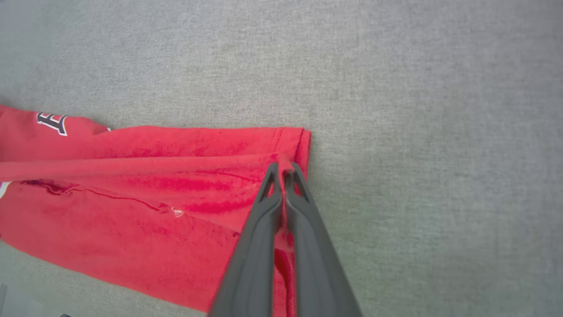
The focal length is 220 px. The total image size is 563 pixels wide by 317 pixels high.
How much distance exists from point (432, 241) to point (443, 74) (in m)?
0.107

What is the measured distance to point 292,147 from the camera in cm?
14.5

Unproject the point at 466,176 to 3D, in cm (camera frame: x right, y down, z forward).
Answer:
(11.2, 1.2, 12.8)

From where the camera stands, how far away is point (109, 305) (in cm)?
17.9

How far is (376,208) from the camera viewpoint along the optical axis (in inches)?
5.39

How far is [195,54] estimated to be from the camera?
0.189 metres

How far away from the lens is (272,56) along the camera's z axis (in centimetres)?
16.9

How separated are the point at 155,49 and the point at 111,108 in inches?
2.76

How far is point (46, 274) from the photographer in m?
0.200

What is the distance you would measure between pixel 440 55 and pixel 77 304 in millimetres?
362

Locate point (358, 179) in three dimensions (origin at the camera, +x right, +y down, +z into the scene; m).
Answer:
(0.051, 0.015, 0.141)

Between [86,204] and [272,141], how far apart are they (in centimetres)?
17.7

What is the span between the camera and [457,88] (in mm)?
136

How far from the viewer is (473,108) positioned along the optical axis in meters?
0.133

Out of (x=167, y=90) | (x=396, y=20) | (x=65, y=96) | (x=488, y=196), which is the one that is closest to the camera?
(x=488, y=196)

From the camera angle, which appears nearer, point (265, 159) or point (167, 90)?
point (265, 159)

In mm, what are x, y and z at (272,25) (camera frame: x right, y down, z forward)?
(-7, -107, 176)

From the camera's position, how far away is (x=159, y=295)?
162mm

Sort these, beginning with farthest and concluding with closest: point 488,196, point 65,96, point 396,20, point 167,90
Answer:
point 65,96 → point 167,90 → point 396,20 → point 488,196

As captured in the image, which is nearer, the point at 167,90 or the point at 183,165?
the point at 183,165

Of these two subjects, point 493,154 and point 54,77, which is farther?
point 54,77

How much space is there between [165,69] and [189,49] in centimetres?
2.9
